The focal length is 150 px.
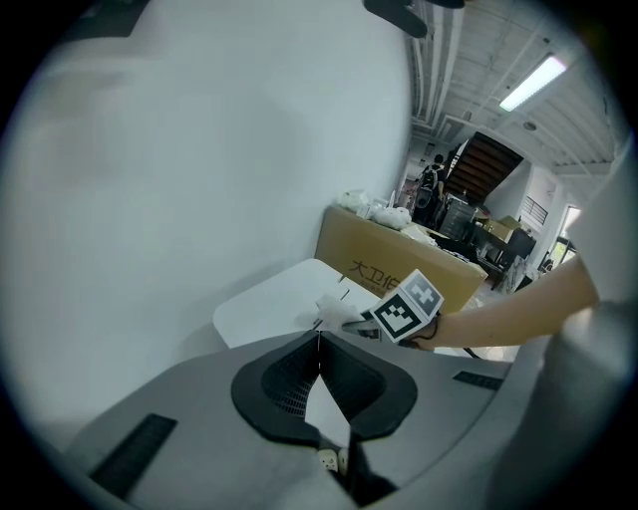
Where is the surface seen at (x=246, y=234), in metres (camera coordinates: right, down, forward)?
(-0.212, -0.059, 0.421)

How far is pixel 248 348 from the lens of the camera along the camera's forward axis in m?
0.074

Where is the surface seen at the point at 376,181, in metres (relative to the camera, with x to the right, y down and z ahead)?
(0.604, -0.756, 1.417)

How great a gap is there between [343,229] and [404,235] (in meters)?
0.281

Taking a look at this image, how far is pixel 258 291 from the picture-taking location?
371mm

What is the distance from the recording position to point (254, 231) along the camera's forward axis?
0.443 m

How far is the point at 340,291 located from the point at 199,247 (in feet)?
1.321

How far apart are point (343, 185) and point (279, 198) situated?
0.497m

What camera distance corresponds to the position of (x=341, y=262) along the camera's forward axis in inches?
30.76

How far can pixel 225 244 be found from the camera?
1.217 ft

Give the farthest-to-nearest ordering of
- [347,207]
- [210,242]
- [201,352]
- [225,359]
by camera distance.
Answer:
[347,207] → [201,352] → [210,242] → [225,359]

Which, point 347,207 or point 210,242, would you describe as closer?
point 210,242

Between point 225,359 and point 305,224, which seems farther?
point 305,224

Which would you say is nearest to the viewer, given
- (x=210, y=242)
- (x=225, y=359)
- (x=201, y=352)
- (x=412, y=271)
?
(x=225, y=359)

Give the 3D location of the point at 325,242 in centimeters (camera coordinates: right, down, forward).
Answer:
(4.0, -6.3, 79.9)

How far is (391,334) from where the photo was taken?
190 mm

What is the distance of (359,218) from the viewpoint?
0.671 meters

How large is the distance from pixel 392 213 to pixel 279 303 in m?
0.603

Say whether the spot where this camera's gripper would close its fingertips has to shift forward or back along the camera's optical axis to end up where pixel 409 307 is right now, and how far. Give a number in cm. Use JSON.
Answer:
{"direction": "forward", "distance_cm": 6.2}

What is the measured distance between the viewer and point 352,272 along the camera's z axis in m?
0.762

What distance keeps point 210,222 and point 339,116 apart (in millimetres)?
667

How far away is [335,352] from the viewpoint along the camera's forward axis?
0.084 m

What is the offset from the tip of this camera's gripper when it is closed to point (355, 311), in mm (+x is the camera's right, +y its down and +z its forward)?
(75, 73, 207)

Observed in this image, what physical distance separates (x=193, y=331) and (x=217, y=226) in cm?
32.6

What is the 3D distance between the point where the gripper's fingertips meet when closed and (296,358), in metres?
0.039

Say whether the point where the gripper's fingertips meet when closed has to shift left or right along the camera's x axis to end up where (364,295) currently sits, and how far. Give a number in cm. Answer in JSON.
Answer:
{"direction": "right", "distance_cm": 14.0}
